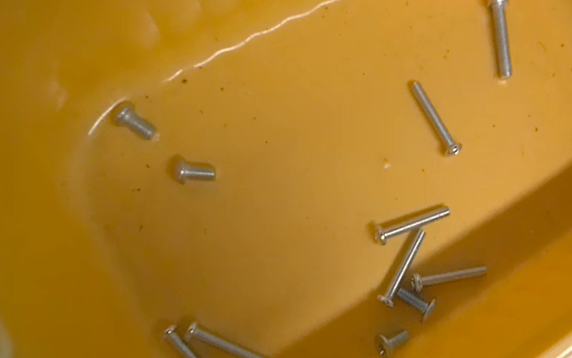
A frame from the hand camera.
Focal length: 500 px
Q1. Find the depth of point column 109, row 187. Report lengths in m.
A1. 0.208

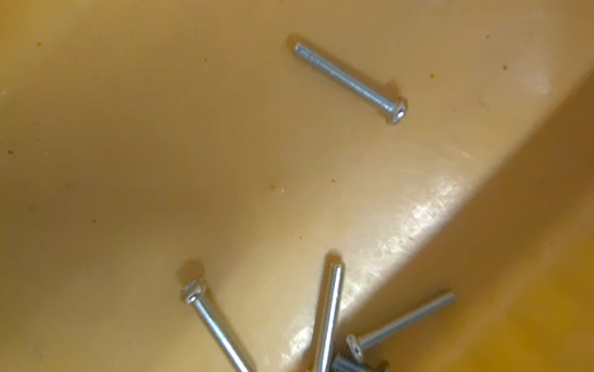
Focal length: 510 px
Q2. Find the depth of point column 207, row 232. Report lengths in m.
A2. 0.141

